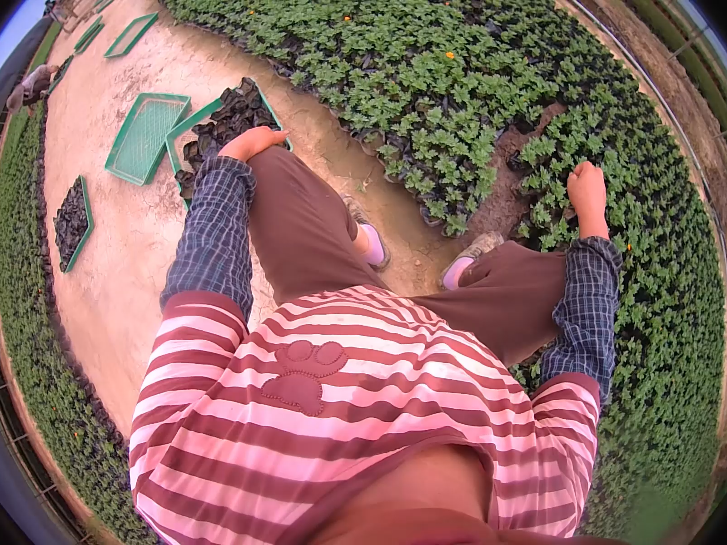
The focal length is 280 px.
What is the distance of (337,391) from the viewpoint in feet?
0.639

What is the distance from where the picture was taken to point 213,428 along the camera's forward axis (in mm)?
148

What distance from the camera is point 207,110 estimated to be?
0.801 m

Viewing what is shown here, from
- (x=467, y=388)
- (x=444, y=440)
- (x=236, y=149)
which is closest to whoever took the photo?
(x=444, y=440)

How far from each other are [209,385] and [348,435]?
111mm

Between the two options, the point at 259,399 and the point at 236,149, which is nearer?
the point at 259,399

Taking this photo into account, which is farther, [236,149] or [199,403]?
[236,149]

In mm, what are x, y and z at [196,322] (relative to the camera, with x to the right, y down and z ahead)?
(-152, 46, 221)

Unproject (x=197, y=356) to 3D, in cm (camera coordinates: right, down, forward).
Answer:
(-13.6, 6.9, 19.3)

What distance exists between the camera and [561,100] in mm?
773

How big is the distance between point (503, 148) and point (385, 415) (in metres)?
0.949

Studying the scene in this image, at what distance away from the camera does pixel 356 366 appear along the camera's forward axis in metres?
0.221

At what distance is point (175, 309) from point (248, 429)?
147 millimetres

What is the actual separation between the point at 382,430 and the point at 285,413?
0.220ft

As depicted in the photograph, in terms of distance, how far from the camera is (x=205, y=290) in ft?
0.817

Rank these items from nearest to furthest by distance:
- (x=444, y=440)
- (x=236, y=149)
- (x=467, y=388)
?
1. (x=444, y=440)
2. (x=467, y=388)
3. (x=236, y=149)

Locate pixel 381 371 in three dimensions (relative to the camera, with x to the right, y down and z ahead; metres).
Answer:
(0.015, 0.082, 0.222)

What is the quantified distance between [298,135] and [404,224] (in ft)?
1.504

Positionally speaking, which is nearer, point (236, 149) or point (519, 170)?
point (236, 149)

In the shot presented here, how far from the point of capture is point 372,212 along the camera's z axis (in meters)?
0.809

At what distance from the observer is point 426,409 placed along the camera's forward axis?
0.634ft

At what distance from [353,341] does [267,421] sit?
0.111 metres

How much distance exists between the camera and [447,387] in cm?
22.8
